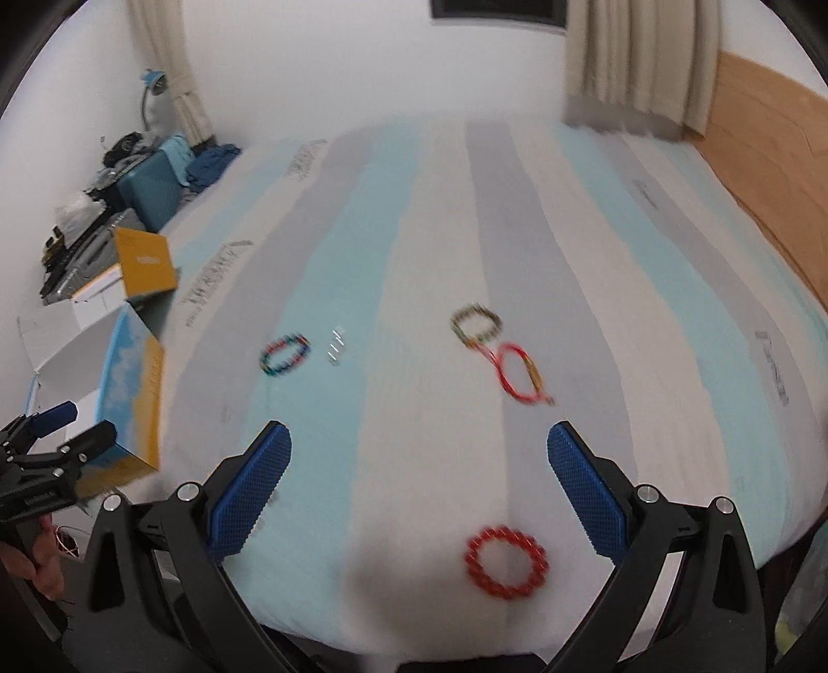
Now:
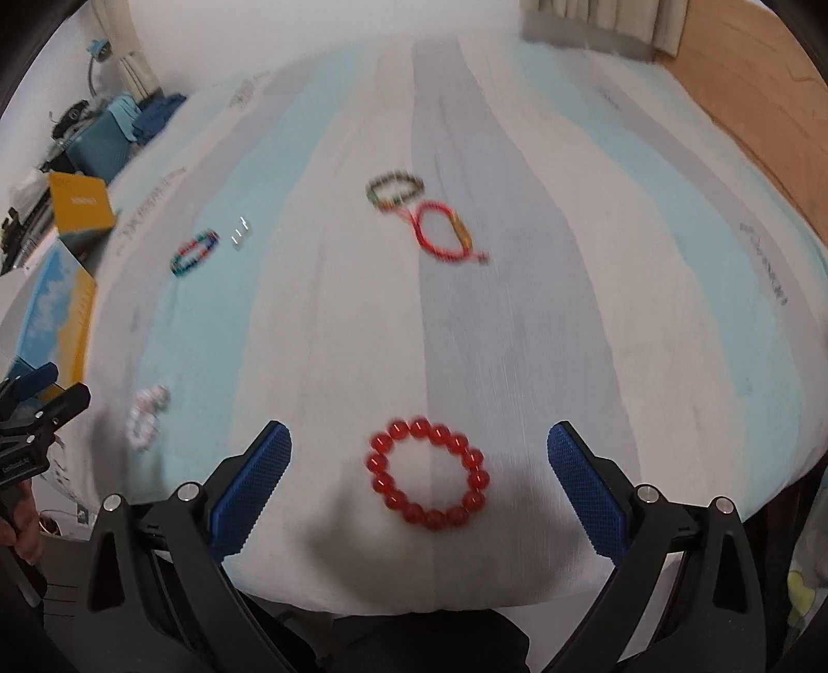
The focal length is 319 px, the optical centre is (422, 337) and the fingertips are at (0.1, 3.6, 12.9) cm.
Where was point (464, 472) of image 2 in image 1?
[531, 561]
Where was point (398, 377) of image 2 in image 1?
[488, 498]
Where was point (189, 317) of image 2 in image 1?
[291, 424]
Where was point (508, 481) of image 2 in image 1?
[562, 566]
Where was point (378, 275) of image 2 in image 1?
[470, 412]
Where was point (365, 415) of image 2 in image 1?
[463, 524]
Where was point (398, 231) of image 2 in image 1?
[483, 370]
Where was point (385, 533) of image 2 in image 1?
[473, 603]
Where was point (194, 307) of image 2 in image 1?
[295, 415]
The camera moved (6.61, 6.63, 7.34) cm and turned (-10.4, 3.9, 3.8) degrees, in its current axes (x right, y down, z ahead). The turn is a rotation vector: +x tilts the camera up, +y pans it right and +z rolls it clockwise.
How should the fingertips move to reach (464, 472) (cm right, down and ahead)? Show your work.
Same point in image 1: (531, 561)
Lens distortion: too large to triangulate
Estimated depth ~ 18.5 cm
Right of the camera ~ 2.6 cm
Down from the camera ~ 8.4 cm
From the fingertips = (right, down, depth) - fingertips = (2.6, 8.4, 18.5) - (0.1, 3.6, 12.9) = (2.5, 4.8, 5.6) cm
Between the fingers? no
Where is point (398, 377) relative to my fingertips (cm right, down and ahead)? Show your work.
Same point in image 1: (488, 498)
Lens distortion: too large to triangulate
Estimated depth ~ 21.6 cm
Right of the camera = (x - centre x) * depth / focal length = (398 - 422) * 21.6 / 319 = -1.6 cm
Down from the camera = (y - centre y) * depth / focal length = (377 - 337) * 21.6 / 319 = 2.7 cm
From the fingertips = (right, down, depth) - fingertips = (-1.6, 2.7, 21.6) - (0.1, 3.6, 12.9) = (-1.7, -0.9, 8.7) cm
Between the fingers? no
